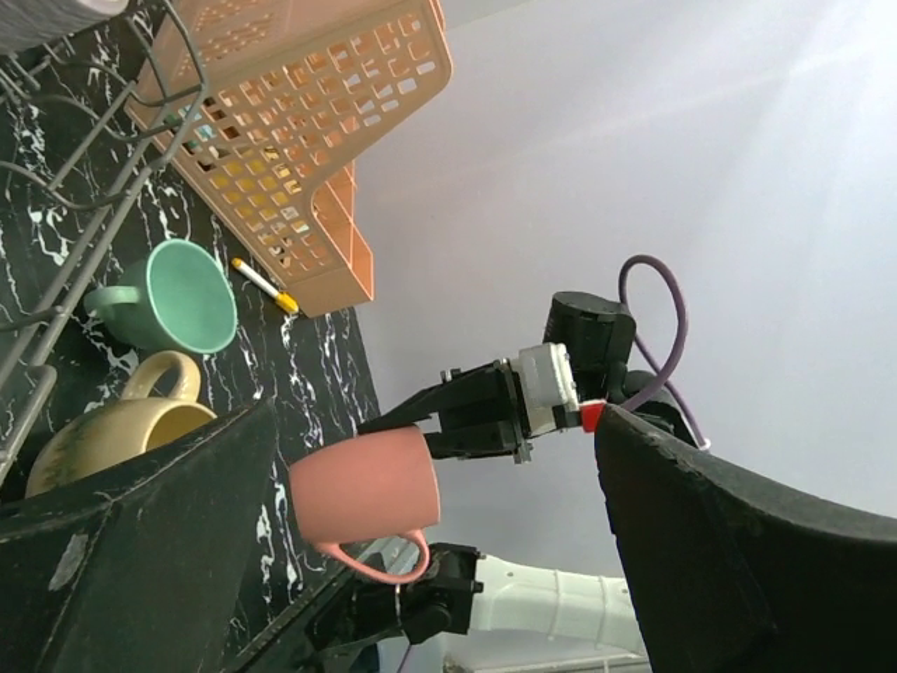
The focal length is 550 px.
Q: With x increasing rightward in the image, would sorting the list [the pink mug, the teal cup] by descending x leave it unchanged?
(A) no
(B) yes
A: (B)
Q: From the camera's view, would pushing the pink mug on its left side make it slide toward the teal cup?
(A) yes
(B) no
A: (B)
Q: If the gripper ignored the item closer to the image's bottom edge, which of the teal cup or the pink mug would it pick?
(A) the teal cup
(B) the pink mug
A: (A)
